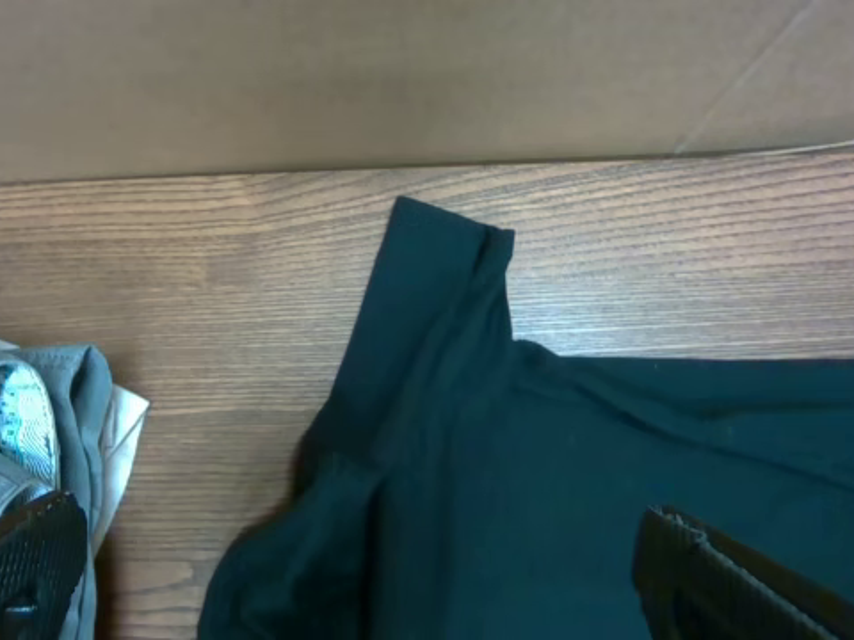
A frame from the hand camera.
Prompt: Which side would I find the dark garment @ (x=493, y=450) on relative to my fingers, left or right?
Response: right

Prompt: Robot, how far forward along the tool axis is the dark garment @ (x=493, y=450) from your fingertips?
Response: approx. 8 inches

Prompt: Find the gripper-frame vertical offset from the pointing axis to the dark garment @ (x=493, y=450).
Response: 6 inches down

